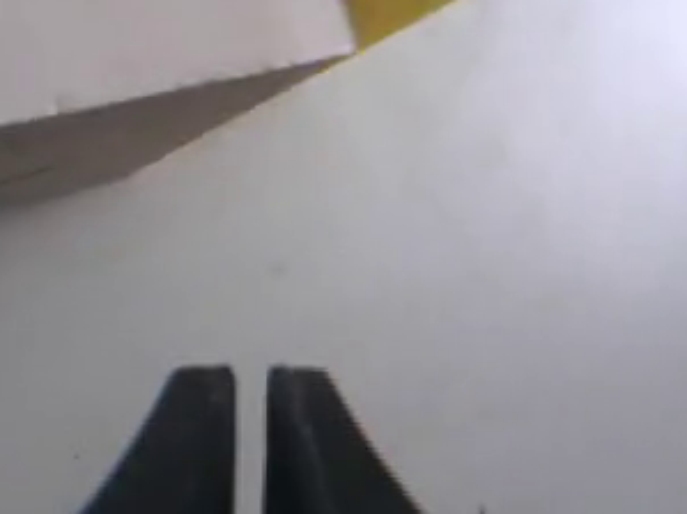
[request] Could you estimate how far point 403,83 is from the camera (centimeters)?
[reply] About 29.0 centimeters.
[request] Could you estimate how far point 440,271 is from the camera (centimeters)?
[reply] About 28.7 centimeters.
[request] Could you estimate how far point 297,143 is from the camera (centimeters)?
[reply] About 26.6 centimeters.
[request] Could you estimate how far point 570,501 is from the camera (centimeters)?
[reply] About 29.9 centimeters.
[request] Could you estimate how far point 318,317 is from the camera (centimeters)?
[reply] About 26.2 centimeters.
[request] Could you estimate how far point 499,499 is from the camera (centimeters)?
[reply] About 28.6 centimeters.
